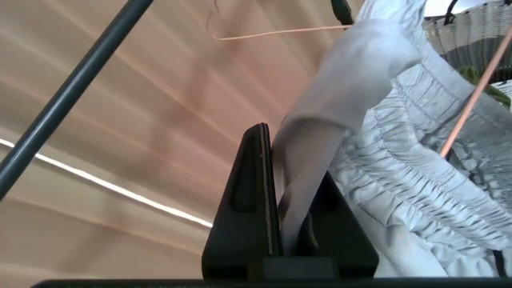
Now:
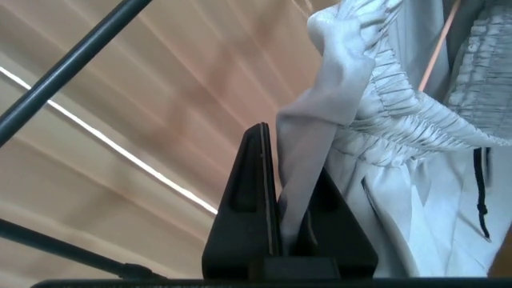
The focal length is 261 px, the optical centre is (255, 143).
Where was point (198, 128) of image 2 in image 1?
[183, 148]
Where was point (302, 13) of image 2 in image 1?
[268, 18]
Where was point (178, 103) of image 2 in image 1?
[159, 127]
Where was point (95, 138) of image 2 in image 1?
[80, 178]
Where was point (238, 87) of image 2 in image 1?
[217, 101]
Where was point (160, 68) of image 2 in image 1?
[136, 96]
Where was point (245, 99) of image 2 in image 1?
[225, 112]
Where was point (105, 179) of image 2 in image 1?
[97, 217]
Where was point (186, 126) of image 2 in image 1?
[172, 148]
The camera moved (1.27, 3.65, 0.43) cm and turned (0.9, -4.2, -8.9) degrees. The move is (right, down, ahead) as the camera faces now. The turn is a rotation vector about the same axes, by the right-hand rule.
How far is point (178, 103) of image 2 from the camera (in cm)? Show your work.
Match in image 1: (159, 127)
Lens distortion: small
Corrected for the turn = (159, 127) rotated by (-0.9, 4.2, 8.9) degrees = (183, 119)
Shift in y = 119 - 103 = 16 px
Pixels from centre = 119 - 143 = -24 px
Depth = (focal length * move down - pixels from centre * move ahead) / shift = (261 * 3.65 - (-24) * 0.43) / 16 = (952.65 - (-10.32)) / 16 = 962.97 / 16 = 60.2 cm
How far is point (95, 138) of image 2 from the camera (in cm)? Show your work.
Match in image 1: (80, 178)
Lens distortion: small
Corrected for the turn = (80, 178) rotated by (-0.9, 4.2, 8.9) degrees = (103, 156)
Shift in y = 156 - 138 = 18 px
Pixels from centre = 156 - 143 = 13 px
Depth = (focal length * move down - pixels from centre * move ahead) / shift = (261 * 3.65 - 13 * 0.43) / 18 = (952.65 - 5.59) / 18 = 947.06 / 18 = 52.6 cm
